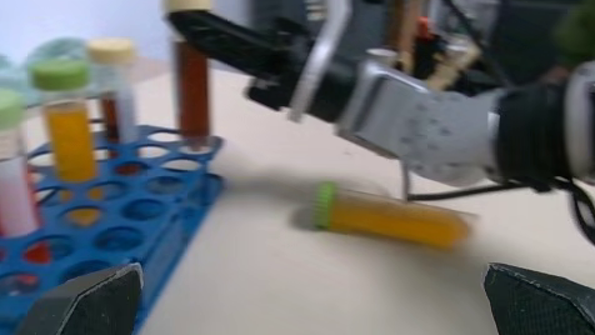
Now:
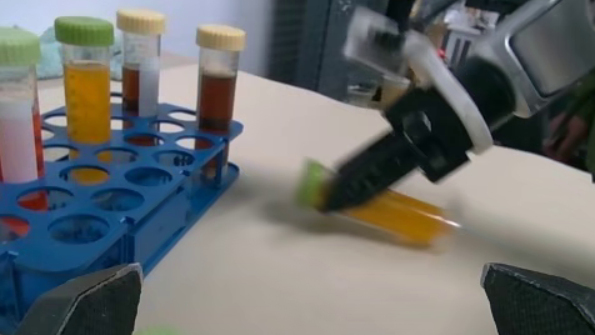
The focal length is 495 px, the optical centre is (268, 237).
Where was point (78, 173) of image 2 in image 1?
[73, 215]
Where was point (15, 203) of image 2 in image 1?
[20, 258]
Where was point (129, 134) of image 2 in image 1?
[115, 164]
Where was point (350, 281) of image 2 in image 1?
[352, 285]
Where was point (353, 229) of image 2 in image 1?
[348, 228]
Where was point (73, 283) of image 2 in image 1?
on the gripper
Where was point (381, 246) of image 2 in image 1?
[378, 243]
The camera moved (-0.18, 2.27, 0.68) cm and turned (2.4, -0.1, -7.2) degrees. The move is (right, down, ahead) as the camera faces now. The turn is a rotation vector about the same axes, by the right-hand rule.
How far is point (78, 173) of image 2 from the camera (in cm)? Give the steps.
In image 1: (73, 215)
Lens distortion: small
With the camera's turn undone = (73, 215) rotated by (-2.4, 0.1, 7.2) degrees = (77, 212)
Shift in y = 212 − 173 = 39 px
Pixels from centre = 212 − 237 = -25 px
Depth = (focal length × move down − pixels from centre × move ahead) / shift = (495 × 2.27 − (-25) × 0.68) / 39 = (1123.65 − (-17)) / 39 = 1140.65 / 39 = 29.2 cm
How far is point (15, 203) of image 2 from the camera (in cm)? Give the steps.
In image 1: (20, 258)
Lens distortion: small
With the camera's turn undone = (20, 258) rotated by (-2.4, 0.1, 7.2) degrees = (19, 247)
Shift in y = 247 − 203 = 44 px
Pixels from centre = 247 − 237 = 10 px
Depth = (focal length × move down − pixels from centre × move ahead) / shift = (495 × 2.27 − 10 × 0.68) / 44 = (1123.65 − 6.8) / 44 = 1116.85 / 44 = 25.4 cm
